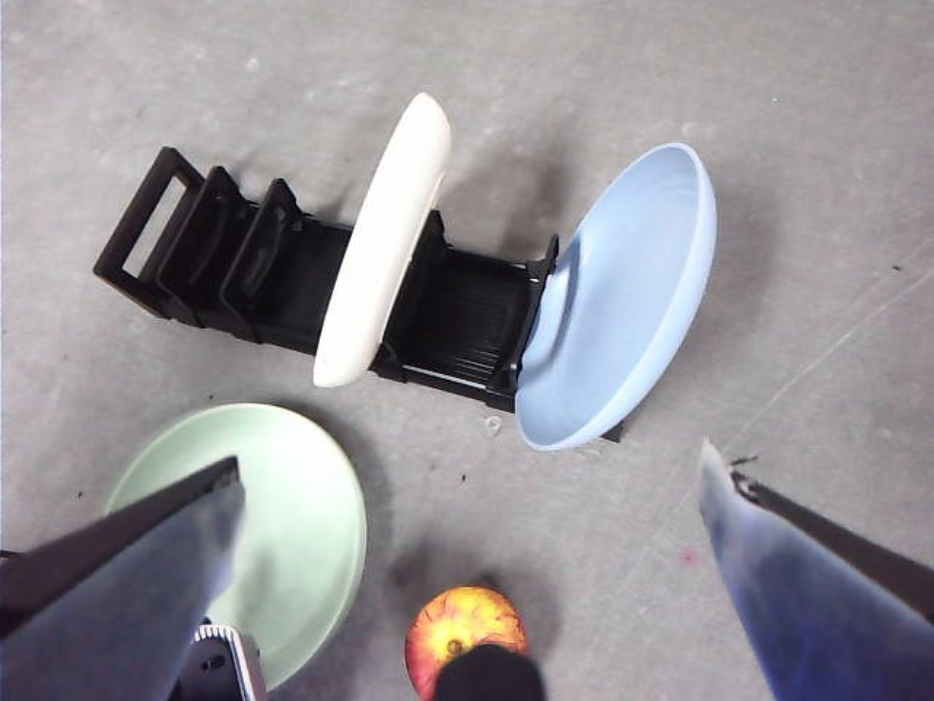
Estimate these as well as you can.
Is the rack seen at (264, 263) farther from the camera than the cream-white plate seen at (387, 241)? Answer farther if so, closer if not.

Farther

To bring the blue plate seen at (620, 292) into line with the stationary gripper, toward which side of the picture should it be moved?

Left

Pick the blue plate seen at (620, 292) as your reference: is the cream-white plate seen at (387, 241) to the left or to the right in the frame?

Left

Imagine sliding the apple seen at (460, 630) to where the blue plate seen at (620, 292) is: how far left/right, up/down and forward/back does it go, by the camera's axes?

10.3 cm right, 19.5 cm up and 5.9 cm forward

